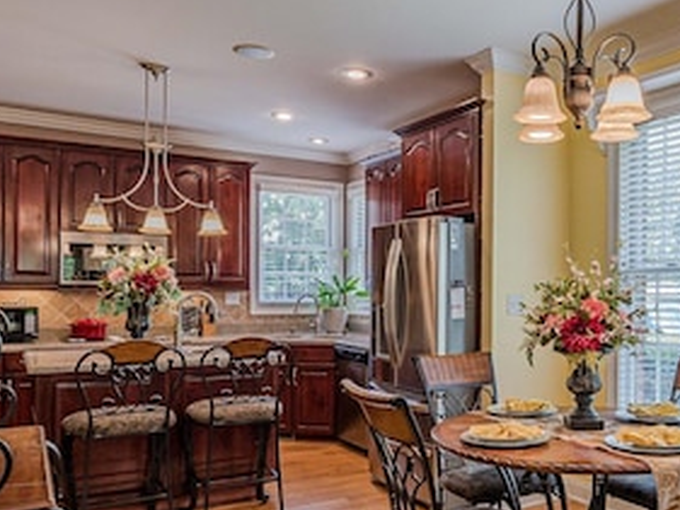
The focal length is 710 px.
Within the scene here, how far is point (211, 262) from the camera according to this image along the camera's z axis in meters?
6.71

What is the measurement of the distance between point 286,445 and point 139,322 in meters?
1.76

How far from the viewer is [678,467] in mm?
1932

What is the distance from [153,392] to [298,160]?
3.39 metres

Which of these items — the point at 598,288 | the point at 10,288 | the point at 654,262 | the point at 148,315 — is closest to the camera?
the point at 598,288

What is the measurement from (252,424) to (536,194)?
2.19 meters

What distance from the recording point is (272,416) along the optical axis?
4.34 metres

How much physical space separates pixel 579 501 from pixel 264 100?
3662 mm

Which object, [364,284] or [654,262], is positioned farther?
[364,284]

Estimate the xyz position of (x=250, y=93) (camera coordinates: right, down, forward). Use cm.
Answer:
(-59, -116, 544)

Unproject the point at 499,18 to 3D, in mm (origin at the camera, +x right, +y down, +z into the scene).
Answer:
(851, -1246, 3690)

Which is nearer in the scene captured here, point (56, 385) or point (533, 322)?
point (533, 322)

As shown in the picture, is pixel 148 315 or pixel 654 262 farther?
pixel 148 315

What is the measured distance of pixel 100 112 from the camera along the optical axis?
6.31 metres

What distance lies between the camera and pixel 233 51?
4551 millimetres

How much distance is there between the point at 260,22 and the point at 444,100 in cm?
172

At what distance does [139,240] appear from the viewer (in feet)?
21.2

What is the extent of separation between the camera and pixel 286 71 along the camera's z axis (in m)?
4.86

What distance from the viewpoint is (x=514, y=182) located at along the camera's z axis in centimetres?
413

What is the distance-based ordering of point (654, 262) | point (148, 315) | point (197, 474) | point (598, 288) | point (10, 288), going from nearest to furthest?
point (598, 288) → point (654, 262) → point (197, 474) → point (148, 315) → point (10, 288)

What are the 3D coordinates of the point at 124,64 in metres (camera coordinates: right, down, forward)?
(-1.29, -1.19, 4.96)

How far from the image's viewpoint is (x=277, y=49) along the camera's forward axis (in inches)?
176

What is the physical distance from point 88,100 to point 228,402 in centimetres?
281
